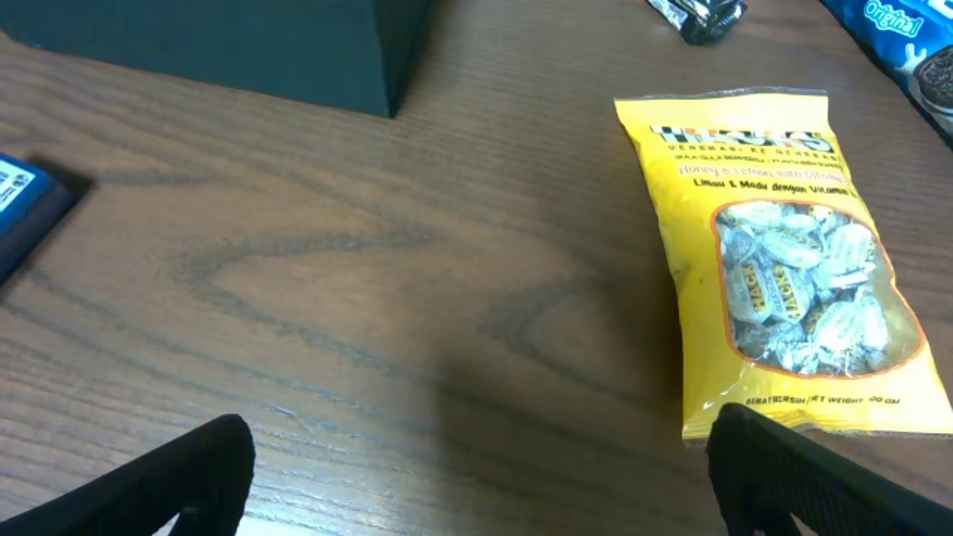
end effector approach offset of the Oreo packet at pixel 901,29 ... 221 millimetres
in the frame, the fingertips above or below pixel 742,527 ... above
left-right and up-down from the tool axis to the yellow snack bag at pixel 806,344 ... right 131 millimetres, then down 35 millimetres
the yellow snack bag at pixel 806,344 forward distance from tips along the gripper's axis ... 87 millimetres
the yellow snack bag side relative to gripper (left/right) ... right
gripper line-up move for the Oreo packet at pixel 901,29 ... right 233 millimetres, then up 80 millimetres
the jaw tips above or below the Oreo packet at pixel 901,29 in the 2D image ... below
